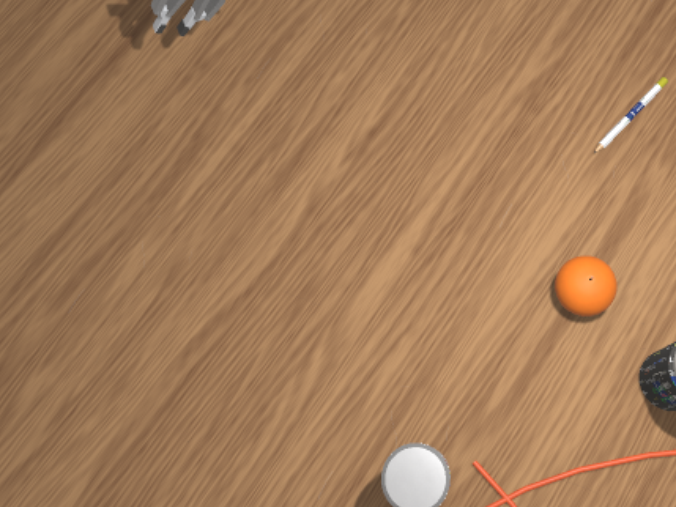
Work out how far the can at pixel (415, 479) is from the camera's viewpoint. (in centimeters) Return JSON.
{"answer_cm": 70.5}

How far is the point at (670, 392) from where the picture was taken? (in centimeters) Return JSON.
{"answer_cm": 71.2}

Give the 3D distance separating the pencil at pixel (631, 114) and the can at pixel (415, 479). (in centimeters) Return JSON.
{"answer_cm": 52.0}

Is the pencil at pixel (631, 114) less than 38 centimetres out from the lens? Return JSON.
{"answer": false}

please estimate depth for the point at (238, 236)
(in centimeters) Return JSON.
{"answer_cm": 92.9}

